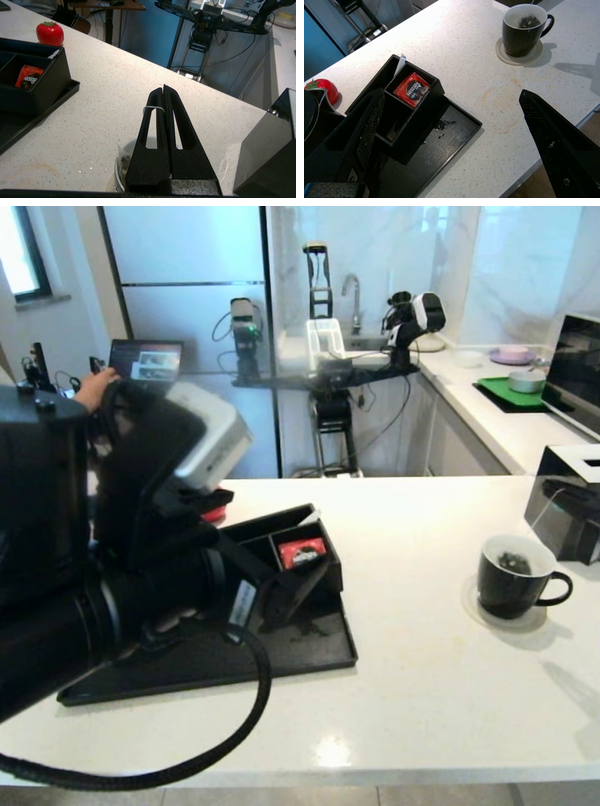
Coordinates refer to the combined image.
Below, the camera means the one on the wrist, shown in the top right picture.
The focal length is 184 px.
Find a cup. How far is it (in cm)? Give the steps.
Position in the image: (520, 40)
Edges: (502, 22), (540, 36)
Apparent size = √((540 − 502)² + (36 − 22)²) = 40 px
Real size ≈ 9.0 cm
Distance = focal length × real size / apparent size = 184 × 9.0 / 40 = 41.4 cm
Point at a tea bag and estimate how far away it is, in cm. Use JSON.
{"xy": [528, 20], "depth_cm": 40.2}
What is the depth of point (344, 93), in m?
0.52
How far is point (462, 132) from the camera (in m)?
0.39
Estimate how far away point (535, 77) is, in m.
0.42
